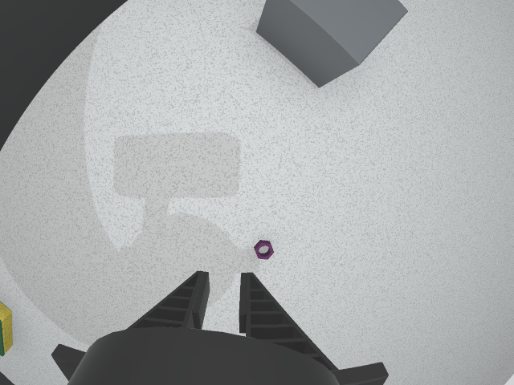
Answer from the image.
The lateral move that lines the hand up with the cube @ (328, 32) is 52 millimeters to the right.
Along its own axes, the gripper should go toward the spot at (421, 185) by 169 millimeters to the right and 19 millimeters up.
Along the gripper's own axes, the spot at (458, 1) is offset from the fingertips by 260 millimeters to the right, 242 millimeters up and 131 millimeters forward.
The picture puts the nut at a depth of 190 millimeters.
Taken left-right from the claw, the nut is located 22 millimeters to the right.
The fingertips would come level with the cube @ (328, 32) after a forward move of 34 millimeters.
